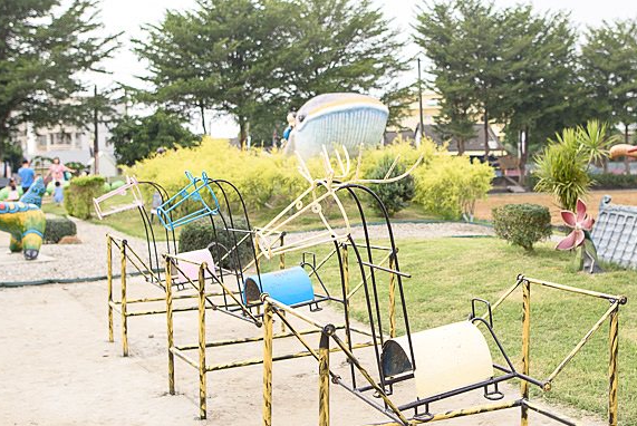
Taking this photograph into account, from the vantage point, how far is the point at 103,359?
6.65 m

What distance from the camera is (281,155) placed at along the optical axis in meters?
18.6

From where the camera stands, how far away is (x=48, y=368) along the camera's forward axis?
6.39 meters

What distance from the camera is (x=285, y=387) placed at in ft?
18.3

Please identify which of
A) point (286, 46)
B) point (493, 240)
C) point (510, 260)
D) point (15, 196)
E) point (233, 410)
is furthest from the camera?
point (286, 46)

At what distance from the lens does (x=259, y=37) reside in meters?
35.0

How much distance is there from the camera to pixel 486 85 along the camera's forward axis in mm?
37373

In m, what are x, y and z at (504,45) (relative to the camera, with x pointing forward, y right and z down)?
(36.79, 9.96, -8.98)

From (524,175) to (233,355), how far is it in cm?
3433

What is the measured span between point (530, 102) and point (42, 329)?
3340cm

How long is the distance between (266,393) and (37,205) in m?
12.2

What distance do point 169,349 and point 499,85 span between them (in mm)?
34374

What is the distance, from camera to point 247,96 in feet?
113

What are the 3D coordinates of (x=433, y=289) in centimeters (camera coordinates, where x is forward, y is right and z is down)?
(914, 150, 99)

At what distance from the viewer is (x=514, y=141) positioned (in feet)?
141

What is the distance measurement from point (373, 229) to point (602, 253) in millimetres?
6384

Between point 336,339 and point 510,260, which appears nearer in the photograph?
point 336,339

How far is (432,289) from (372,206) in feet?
28.7

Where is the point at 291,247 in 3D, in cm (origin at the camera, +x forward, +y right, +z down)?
(405, -15, 19)

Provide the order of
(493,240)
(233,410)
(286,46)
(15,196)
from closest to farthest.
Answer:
(233,410)
(493,240)
(15,196)
(286,46)

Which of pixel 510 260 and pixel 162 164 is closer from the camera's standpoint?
pixel 510 260

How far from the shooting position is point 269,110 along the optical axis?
114 feet

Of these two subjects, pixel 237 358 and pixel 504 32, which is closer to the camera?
pixel 237 358
